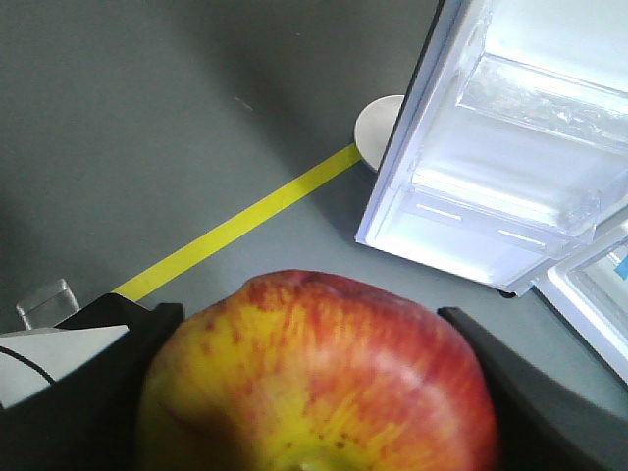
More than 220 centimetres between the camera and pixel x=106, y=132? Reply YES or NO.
NO
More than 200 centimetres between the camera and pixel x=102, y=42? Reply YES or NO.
NO
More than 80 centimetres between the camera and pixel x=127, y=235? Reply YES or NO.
YES
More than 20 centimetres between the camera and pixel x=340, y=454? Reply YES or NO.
NO
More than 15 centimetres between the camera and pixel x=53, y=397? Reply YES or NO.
NO
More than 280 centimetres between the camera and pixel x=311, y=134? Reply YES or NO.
NO
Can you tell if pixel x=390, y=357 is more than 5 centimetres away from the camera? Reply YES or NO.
YES
